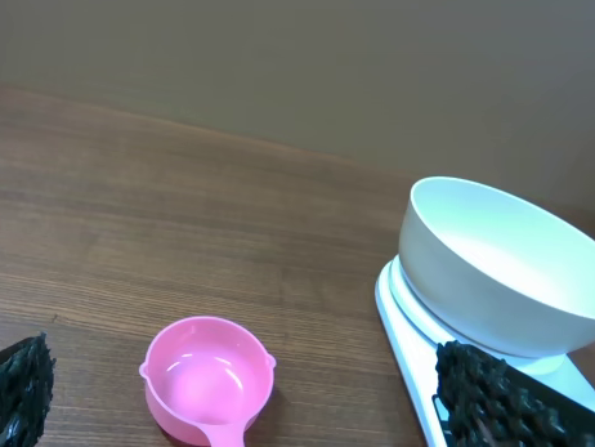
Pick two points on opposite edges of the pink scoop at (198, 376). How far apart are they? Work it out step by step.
Real span: about 7.2 cm
Edges: (147, 351), (260, 408)
Span in pixels = sqrt((260 - 147)^2 + (408 - 351)^2) = 127 px
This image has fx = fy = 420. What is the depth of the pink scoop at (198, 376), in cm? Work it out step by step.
Depth = focal length * real span / span in pixels = 420 * 7.2 / 127 = 23.8 cm
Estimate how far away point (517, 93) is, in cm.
57.5
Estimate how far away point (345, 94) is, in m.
0.57
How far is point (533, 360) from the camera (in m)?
0.28
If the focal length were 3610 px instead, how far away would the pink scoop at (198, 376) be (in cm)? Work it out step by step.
Depth = focal length * real span / span in pixels = 3610 * 7.2 / 127 = 204.7 cm
